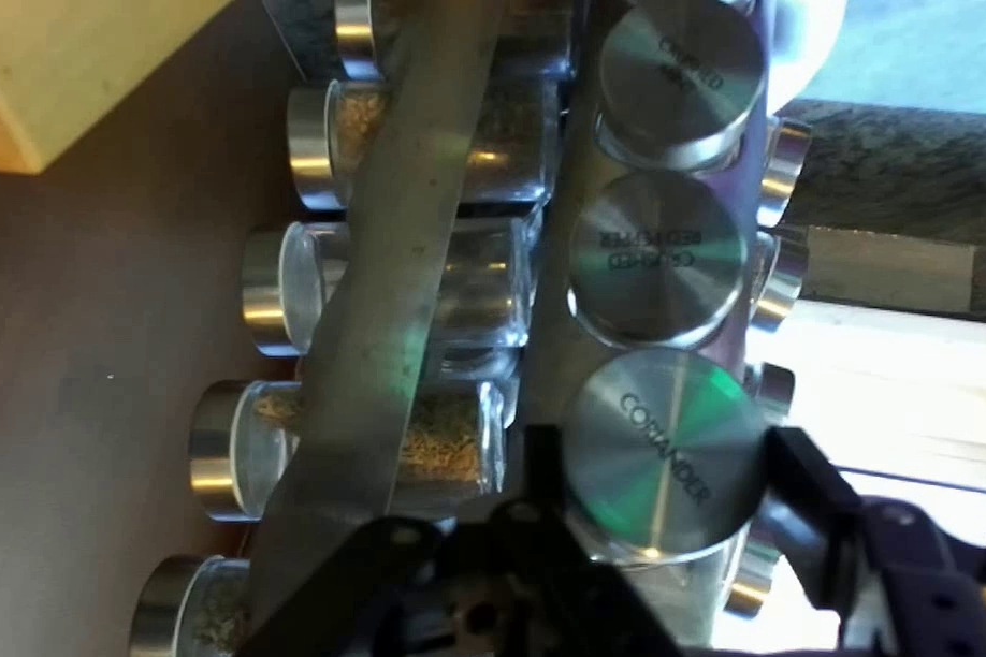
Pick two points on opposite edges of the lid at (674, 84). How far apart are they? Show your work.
Physical size ≈ 3.7 cm
Endpoints: (600, 84), (764, 84)
Size in pixels = 764 - 600 = 164 px
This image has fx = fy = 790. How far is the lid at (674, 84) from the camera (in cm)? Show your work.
Depth = focal length × physical size / size in pixels = 790 × 3.7 / 164 = 17.8 cm
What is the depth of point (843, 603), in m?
0.129
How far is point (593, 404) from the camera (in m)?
0.152
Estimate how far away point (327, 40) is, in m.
0.428
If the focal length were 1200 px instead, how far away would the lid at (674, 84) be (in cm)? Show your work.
Depth = focal length × physical size / size in pixels = 1200 × 3.7 / 164 = 27.1 cm
